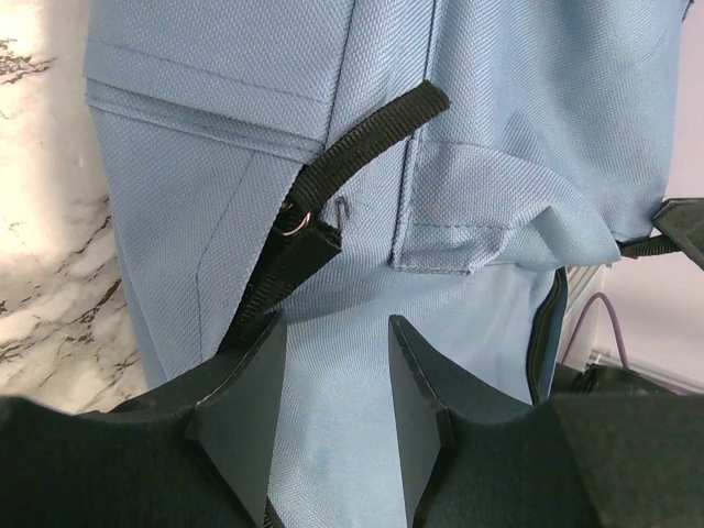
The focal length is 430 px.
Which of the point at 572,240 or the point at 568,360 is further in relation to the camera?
the point at 568,360

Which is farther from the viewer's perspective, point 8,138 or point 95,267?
point 95,267

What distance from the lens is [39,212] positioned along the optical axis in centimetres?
13.8

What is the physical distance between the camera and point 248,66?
0.105 metres

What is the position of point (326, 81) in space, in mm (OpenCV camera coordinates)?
(-7, -47, 107)

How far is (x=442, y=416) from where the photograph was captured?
0.066 metres

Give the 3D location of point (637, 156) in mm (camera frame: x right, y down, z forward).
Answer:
(115, -46, 174)

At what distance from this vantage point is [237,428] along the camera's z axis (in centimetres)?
8.9

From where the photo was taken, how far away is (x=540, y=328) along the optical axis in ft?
1.029

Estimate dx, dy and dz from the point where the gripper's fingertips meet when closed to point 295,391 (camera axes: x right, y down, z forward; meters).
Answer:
(-0.015, 0.026, 0.009)

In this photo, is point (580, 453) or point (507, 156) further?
point (507, 156)

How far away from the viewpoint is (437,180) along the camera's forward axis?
0.131 metres

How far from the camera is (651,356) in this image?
29.96 inches

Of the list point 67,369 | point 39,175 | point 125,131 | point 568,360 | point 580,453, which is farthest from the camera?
point 568,360

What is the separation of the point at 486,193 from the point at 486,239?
15 millimetres

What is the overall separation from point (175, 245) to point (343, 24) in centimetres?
7.2

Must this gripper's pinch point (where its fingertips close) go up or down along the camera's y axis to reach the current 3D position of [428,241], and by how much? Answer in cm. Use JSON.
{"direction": "up", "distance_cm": 2.8}

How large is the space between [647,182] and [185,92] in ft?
0.595

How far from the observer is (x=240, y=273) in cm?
10.9

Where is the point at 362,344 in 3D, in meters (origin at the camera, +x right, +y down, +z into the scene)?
(0.003, 0.030, 0.169)

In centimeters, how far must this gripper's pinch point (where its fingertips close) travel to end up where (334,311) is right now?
0.4

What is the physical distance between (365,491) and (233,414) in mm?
133

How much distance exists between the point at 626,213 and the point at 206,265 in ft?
0.587

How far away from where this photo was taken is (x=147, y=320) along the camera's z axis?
0.126 meters

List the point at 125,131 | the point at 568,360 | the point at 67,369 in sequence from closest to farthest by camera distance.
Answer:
the point at 125,131 < the point at 67,369 < the point at 568,360

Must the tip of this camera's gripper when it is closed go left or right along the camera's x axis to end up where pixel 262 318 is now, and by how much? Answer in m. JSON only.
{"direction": "left", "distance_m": 0.022}

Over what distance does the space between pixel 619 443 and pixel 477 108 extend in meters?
0.115
